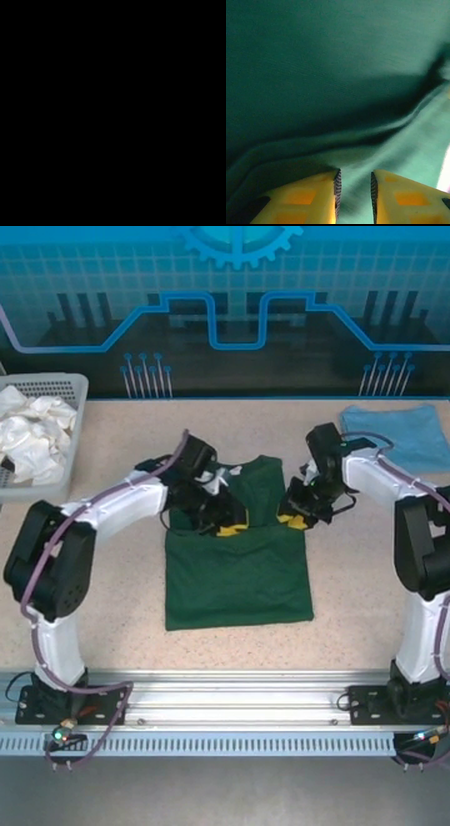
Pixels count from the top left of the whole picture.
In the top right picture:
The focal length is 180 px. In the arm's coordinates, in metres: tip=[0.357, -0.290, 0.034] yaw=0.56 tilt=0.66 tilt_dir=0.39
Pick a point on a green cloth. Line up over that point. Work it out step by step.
Green cloth: at (320, 70)
Spot straight below the gripper: (351, 174)
Gap right in the image ≈ -0.007 m
Gap up in the image ≈ 0.056 m
Image right, in the arm's axes = (cos(yaw), sin(yaw)) = (cos(0.56), sin(0.56)) = (0.847, 0.531)
Image up, in the arm's axes = (-sin(yaw), cos(yaw)) = (-0.531, 0.847)
Move = gap right · image right + gap up · image up = -0.007 · (0.847, 0.531) + 0.056 · (-0.531, 0.847) = (-0.036, 0.044) m
Goal = tip + move = (0.357, -0.290) + (-0.036, 0.044) = (0.321, -0.246) m
Length of the move = √((-0.036)² + 0.044²) = 0.057 m
Lined up already (within 0.02 m)? 0.057 ≥ 0.02, so no
